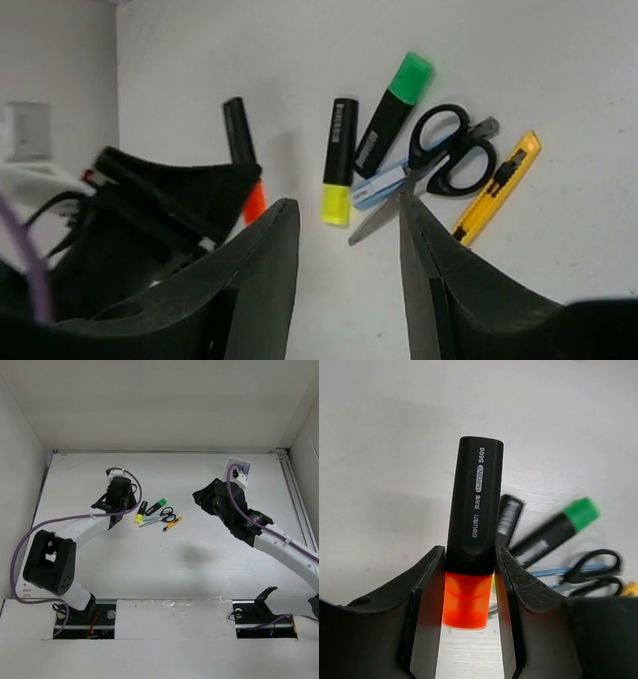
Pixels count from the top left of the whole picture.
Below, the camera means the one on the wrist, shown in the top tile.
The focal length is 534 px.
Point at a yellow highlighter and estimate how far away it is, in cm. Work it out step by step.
Position in the image: (335, 162)
Endpoints: (333, 224), (345, 99)
Span in the image = √((345 − 333)² + (224 − 99)²) = 126 px
True span ≈ 10.4 cm
Depth = focal length × true span ÷ span in the image = 534 × 10.4 ÷ 126 = 44.1 cm
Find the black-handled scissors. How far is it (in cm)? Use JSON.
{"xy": [452, 155], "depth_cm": 36.8}
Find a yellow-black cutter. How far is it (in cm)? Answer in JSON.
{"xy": [499, 187], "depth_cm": 35.1}
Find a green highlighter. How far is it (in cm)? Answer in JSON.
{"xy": [392, 112], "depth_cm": 40.5}
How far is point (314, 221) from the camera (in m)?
0.475
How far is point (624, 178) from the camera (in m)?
0.305
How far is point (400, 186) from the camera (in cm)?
40.2
